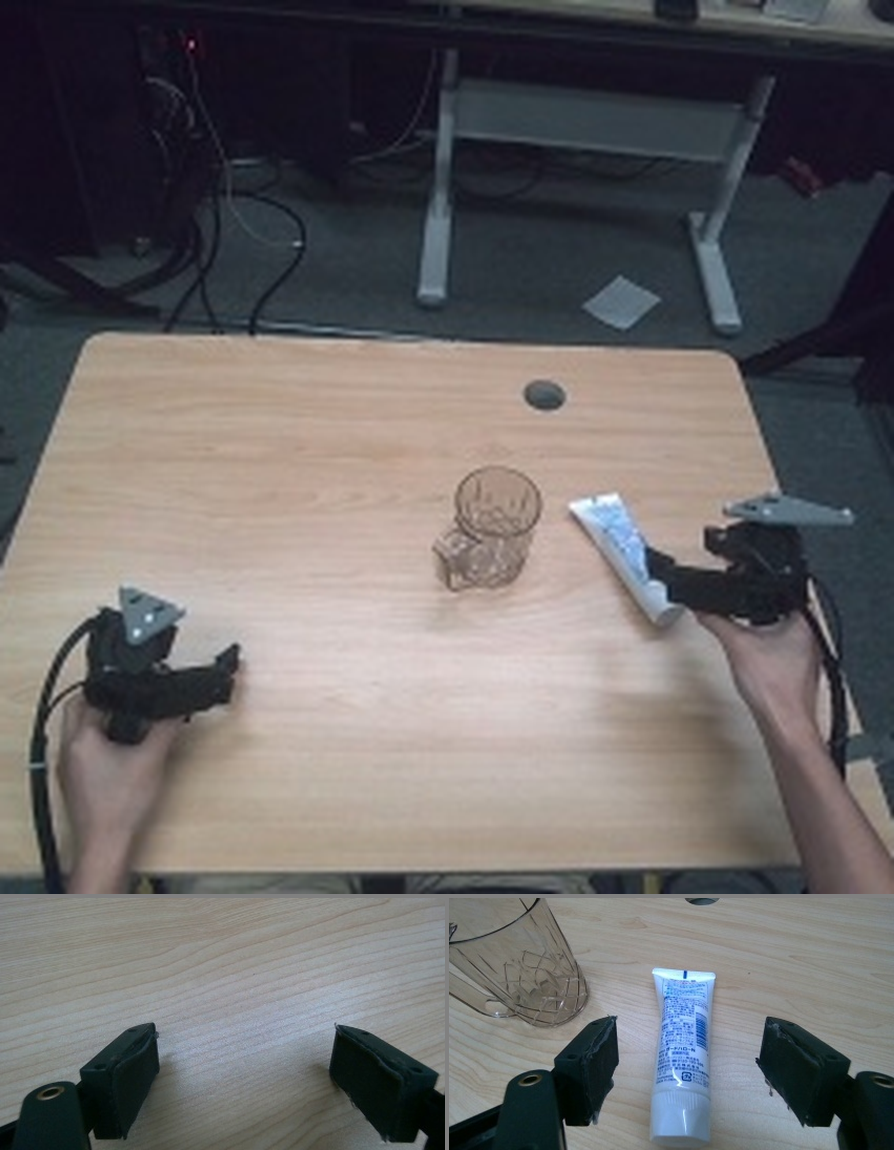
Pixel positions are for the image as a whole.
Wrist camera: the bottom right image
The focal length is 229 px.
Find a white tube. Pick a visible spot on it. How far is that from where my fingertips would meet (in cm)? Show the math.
Where the fingertips would meet: at (689, 1037), depth: about 11.2 cm
White tube: at (683, 1050), depth: about 15.1 cm
Forward = object depth - fingertip depth = 15.1 - 11.2 = 3.9 cm
Right of the fingertips: about -0.1 cm
Down from the fingertips: about 1.1 cm
Straight-line distance = sqrt(forward^2 + right^2 + down^2) = sqrt(3.9^2 + (-0.1)^2 + 1.1^2) = 4.1 cm
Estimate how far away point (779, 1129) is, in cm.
15.6
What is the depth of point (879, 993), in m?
0.209
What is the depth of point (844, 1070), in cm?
6.6
